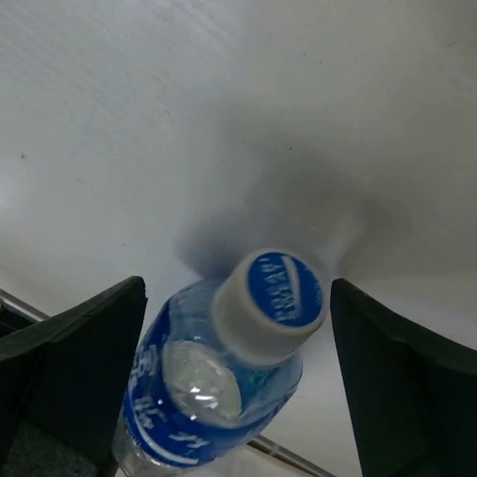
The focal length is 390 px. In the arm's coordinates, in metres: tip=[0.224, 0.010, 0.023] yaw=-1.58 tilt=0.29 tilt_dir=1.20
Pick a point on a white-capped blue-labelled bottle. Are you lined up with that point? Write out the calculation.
White-capped blue-labelled bottle: at (217, 367)
Going straight down, the gripper lands at: (236, 285)
Error right in the picture ≈ 0.005 m (measured in the arm's xy plane; from this camera angle, the point appears left of the landing spot)
Error up in the picture ≈ 0.006 m (measured in the arm's xy plane; from this camera angle, the point appears below the landing spot)
Picture right, in the arm's axes = (cos(yaw), sin(yaw)) = (cos(-1.58), sin(-1.58)) = (-0.009, -1.000)
Picture up, in the arm's axes = (-sin(yaw), cos(yaw)) = (1.000, -0.009)
Move = error right * picture right + error up * picture up = 0.005 * (-0.009, -1.000) + 0.006 * (1.000, -0.009) = (0.006, -0.005) m
Target = tip + move = (0.224, 0.010) + (0.006, -0.005) = (0.230, 0.005) m
Length of the move = sqrt(0.006^2 + (-0.005)^2) = 0.008 m
Lined up (within 0.02 m)? 0.008 < 0.02, so yes
